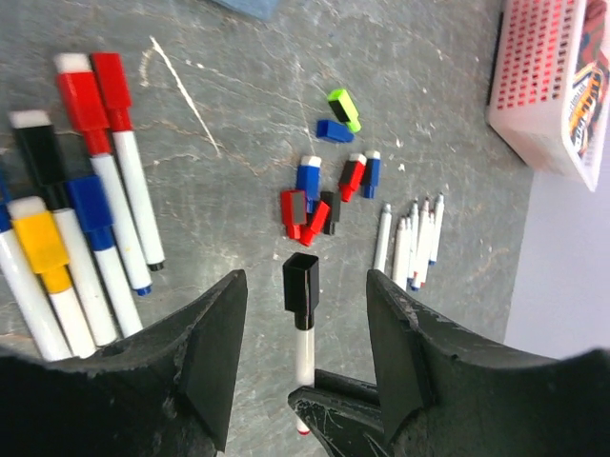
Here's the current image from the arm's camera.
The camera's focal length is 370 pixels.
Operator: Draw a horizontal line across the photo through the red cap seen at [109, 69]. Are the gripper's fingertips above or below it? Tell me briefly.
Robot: In the photo, the gripper's fingertips are below the red cap seen at [109, 69].
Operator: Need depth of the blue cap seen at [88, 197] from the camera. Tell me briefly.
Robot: Estimated at 6.4in.
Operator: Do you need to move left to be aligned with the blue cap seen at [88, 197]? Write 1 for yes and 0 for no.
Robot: 1
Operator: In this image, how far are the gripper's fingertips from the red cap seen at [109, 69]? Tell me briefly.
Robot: About 4.9in straight-line.
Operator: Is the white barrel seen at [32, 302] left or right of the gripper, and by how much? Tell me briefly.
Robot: Probably 4.5in left.
